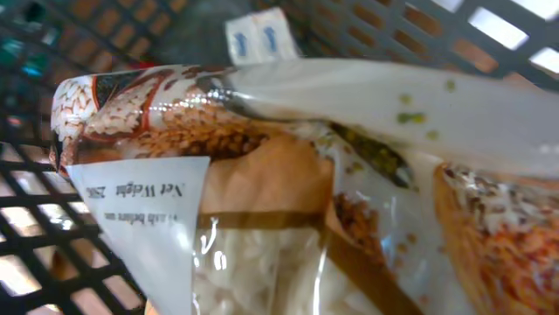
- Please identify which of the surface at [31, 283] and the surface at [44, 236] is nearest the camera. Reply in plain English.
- The surface at [31, 283].
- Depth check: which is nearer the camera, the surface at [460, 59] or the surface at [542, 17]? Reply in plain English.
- Should be the surface at [542, 17].
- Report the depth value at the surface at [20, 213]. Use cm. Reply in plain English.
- 17.3 centimetres.
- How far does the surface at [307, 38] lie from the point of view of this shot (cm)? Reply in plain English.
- 28.3 centimetres from the camera.
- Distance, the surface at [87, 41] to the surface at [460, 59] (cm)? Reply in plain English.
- Around 31.5 centimetres, point to point.
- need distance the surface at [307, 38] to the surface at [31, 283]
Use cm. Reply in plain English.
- I'd say 27.7 centimetres.
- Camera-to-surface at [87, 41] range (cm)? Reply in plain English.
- Depth: 26.9 centimetres.
